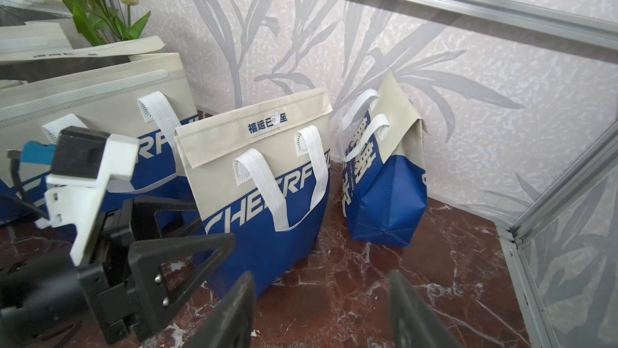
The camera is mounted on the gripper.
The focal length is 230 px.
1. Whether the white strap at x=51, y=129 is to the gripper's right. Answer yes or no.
no
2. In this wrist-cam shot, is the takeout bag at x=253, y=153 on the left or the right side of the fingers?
Left, as far as I can tell.
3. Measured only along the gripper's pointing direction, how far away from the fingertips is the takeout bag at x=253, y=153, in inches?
5.7in or so.
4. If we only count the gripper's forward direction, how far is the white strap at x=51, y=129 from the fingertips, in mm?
The white strap at x=51, y=129 is 174mm ahead.
